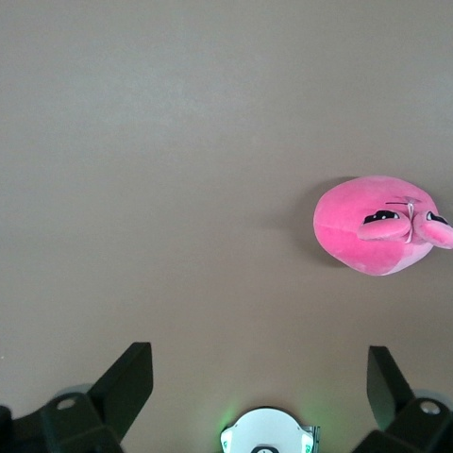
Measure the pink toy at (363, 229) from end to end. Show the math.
Actual span: about 17.0 cm
Edges: (322, 247), (432, 201)
Span in the image = sqrt((432 - 322)^2 + (247 - 201)^2) = 119 px
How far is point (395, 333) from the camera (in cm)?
66.3
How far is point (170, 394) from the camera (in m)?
0.706
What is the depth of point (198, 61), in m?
0.561
